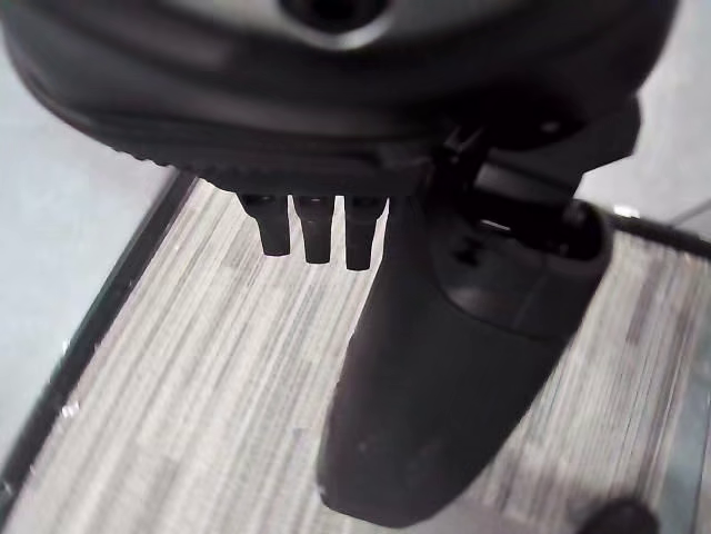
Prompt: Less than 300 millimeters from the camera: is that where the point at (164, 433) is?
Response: no

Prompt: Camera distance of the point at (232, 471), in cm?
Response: about 60.4 centimeters

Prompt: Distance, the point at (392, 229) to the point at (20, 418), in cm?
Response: about 85.1 centimeters

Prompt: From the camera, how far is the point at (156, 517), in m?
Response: about 0.588 meters

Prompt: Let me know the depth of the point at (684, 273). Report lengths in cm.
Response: about 66.7 centimeters

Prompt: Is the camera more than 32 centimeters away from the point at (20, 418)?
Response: yes

